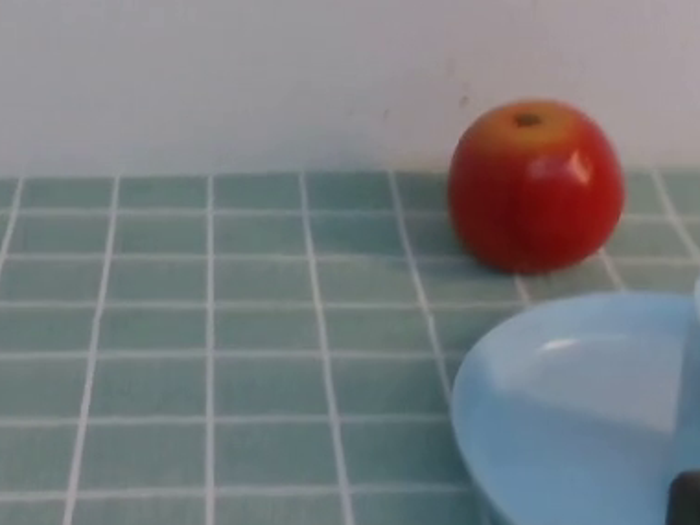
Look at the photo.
> please estimate depth for the surface at x=28, y=361
Measure in inches. Digits only.
18.2
> Depth reading at the surface at x=533, y=32? Measure in inches. Digits only.
23.1
> farther from camera: the surface at x=424, y=478 than the surface at x=137, y=98? Yes or no?
No.
> Quick one: depth of the surface at x=126, y=234? Measure in inches. Digits only.
21.7
> Say the depth of the surface at x=299, y=454. Measure in inches. Digits only.
16.5
> How far is the surface at x=299, y=454 to the surface at x=126, y=234? Measure in inches. Digits only.
7.1
